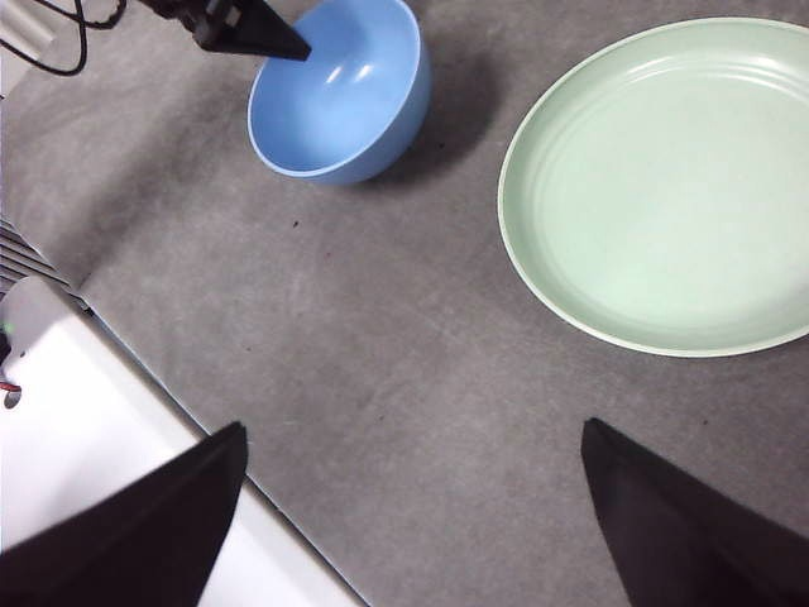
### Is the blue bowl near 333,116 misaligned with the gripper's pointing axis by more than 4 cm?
yes

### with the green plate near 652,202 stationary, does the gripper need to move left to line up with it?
no

